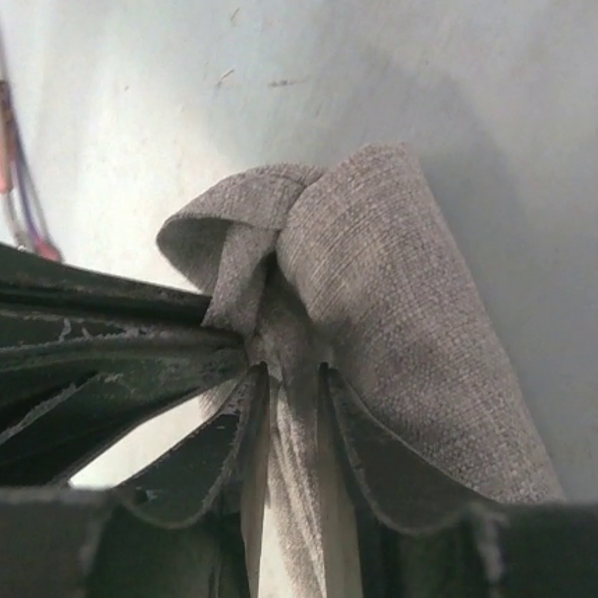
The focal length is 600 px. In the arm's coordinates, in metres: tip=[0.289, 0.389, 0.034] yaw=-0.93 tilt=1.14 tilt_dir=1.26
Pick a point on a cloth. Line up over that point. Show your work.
Cloth: pixel (316, 246)
Spot straight below the gripper: (292, 376)
Gap right in the picture ≈ 0.021 m
Gap up in the picture ≈ 0.031 m
Picture right, in the arm's axes = (cos(yaw), sin(yaw)) = (cos(-0.93), sin(-0.93)) = (0.598, -0.802)
Picture up, in the arm's axes = (-sin(yaw), cos(yaw)) = (0.802, 0.598)
Move = gap right × picture right + gap up × picture up = 0.021 × (0.598, -0.802) + 0.031 × (0.802, 0.598) = (0.037, 0.002) m
Goal = tip + move = (0.289, 0.389) + (0.037, 0.002) = (0.326, 0.391) m
Distance to move = √(0.037² + 0.002²) = 0.037 m
Already lined up (within 0.02 m)? 0.037 ≥ 0.02, so no
